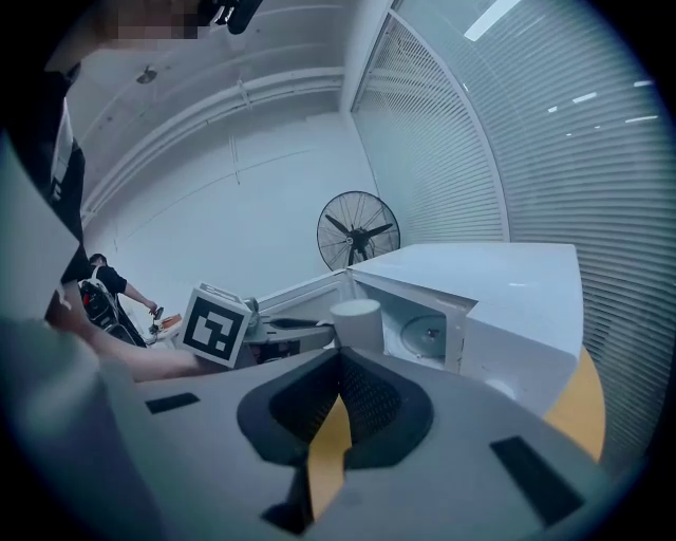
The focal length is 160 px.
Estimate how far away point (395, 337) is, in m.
0.408
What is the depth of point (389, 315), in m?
0.492
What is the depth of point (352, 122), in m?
1.327
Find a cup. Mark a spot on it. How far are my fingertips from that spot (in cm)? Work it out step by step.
Where the fingertips would meet: pixel (329, 344), depth: about 10.7 cm
Cup: pixel (356, 320), depth: about 21.9 cm
Ahead = object depth - fingertip depth = 21.9 - 10.7 = 11.2 cm
Right of the fingertips: about 3.1 cm
Down from the fingertips: about 2.0 cm
Distance = sqrt(ahead^2 + right^2 + down^2) = sqrt(11.2^2 + 3.1^2 + 2.0^2) = 11.8 cm
